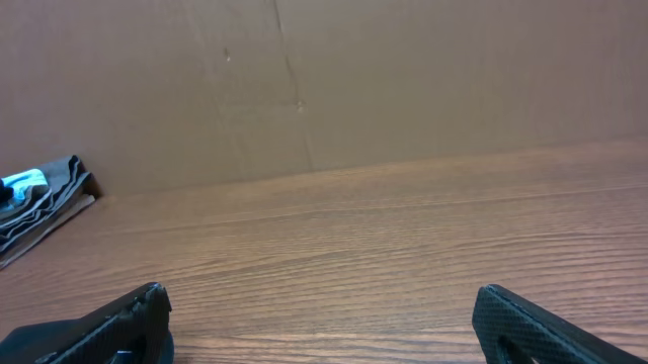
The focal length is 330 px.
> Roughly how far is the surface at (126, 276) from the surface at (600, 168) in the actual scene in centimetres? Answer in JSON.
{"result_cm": 69.9}
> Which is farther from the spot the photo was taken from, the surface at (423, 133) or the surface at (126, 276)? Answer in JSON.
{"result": "surface at (423, 133)"}
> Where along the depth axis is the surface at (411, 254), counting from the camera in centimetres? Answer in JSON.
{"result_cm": 38.7}
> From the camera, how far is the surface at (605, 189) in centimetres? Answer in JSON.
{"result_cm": 43.4}
